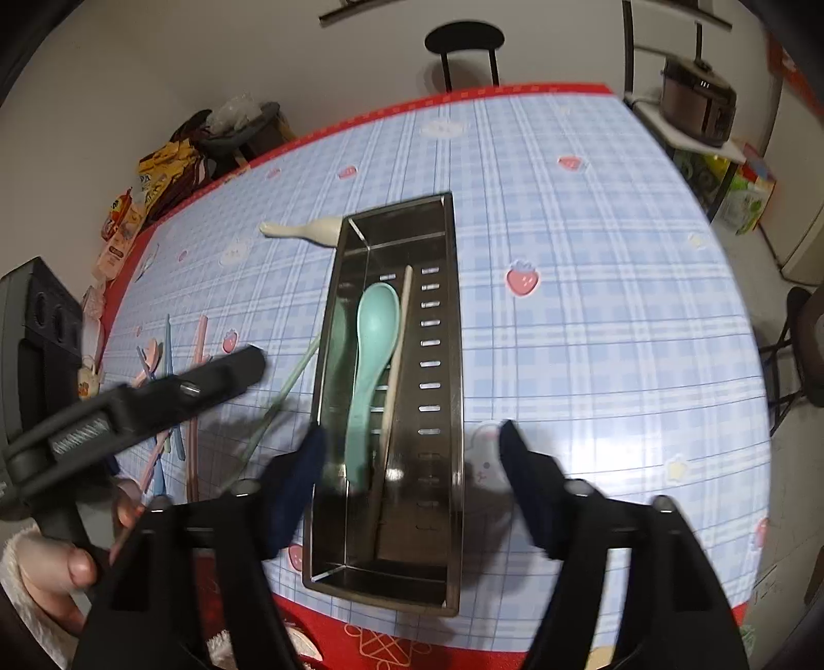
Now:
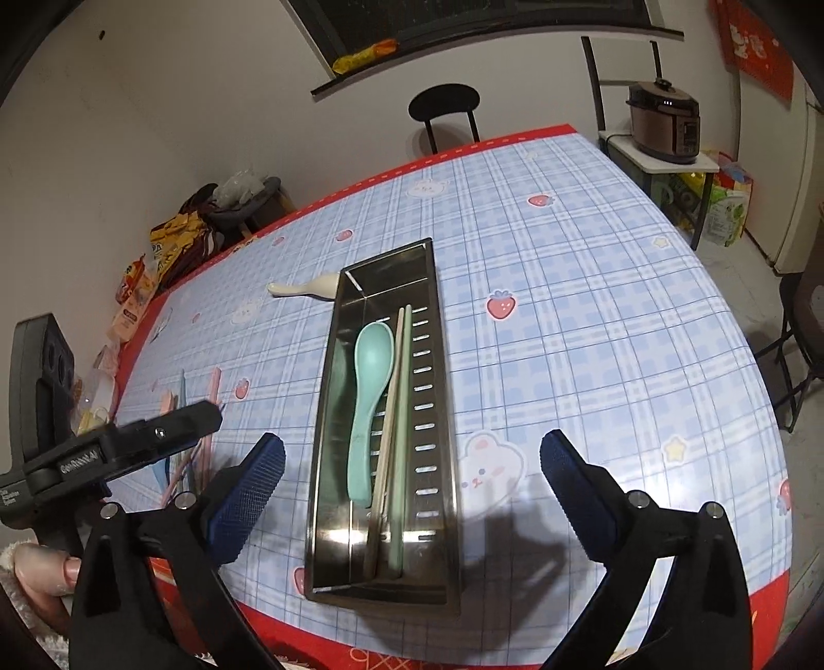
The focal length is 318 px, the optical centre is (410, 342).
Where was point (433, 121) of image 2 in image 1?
[450, 56]
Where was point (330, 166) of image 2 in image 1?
[334, 93]
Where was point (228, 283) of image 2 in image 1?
[217, 218]
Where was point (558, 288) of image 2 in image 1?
[585, 271]
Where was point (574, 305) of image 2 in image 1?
[602, 294]
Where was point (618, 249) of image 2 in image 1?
[652, 238]
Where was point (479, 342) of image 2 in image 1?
[495, 320]
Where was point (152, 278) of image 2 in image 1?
[139, 211]
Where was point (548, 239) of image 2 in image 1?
[578, 211]
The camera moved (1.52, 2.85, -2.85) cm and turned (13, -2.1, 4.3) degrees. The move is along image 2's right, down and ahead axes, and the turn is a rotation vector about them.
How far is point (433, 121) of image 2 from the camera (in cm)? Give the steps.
Match in image 1: (450, 56)
Lens distortion: too large to triangulate
Estimated depth ≈ 98.6 cm
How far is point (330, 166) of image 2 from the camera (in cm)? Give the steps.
Match in image 1: (334, 93)
Lens distortion: too large to triangulate
Estimated depth ≈ 115.4 cm
